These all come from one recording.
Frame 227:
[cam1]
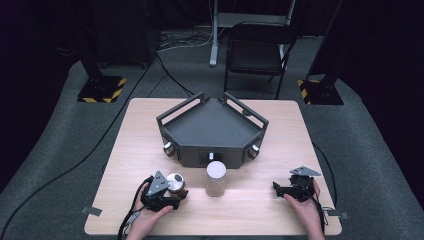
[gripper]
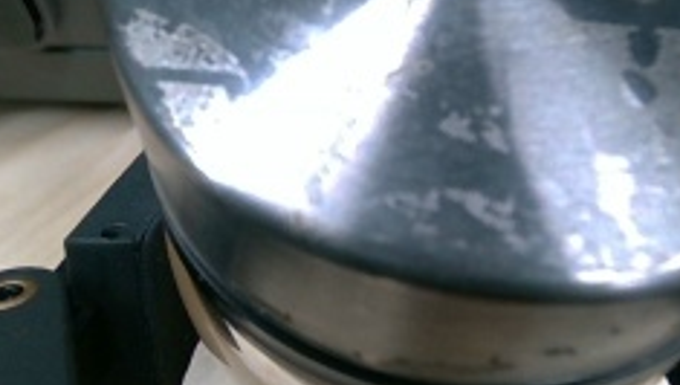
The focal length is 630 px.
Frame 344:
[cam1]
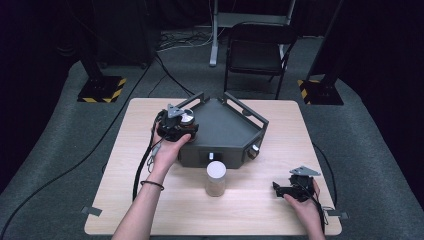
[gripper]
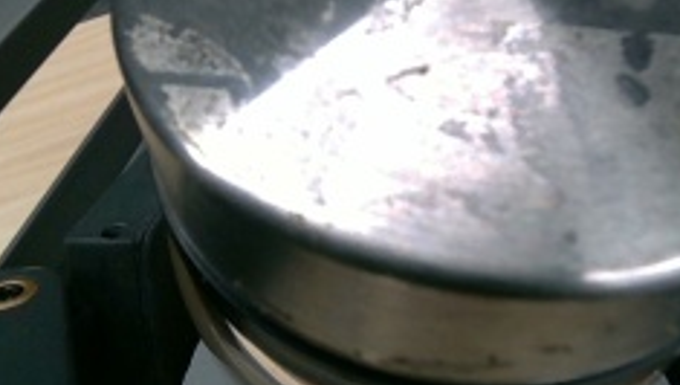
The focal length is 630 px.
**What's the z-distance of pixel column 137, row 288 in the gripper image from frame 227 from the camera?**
7.3 centimetres.

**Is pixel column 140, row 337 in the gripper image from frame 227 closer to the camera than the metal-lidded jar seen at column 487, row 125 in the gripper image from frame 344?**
No.

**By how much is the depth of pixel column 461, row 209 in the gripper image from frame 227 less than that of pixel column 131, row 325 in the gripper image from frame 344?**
3.0 centimetres.

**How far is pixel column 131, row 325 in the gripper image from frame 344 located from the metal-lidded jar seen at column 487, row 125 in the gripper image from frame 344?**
4.9 centimetres.

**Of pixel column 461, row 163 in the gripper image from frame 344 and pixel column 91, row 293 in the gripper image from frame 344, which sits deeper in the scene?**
Pixel column 91, row 293 in the gripper image from frame 344.

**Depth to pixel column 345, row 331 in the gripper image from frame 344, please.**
5.0 centimetres.

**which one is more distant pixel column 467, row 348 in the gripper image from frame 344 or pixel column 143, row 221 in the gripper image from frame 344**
Pixel column 143, row 221 in the gripper image from frame 344.

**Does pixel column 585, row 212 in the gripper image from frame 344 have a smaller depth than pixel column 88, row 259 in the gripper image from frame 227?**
Yes.

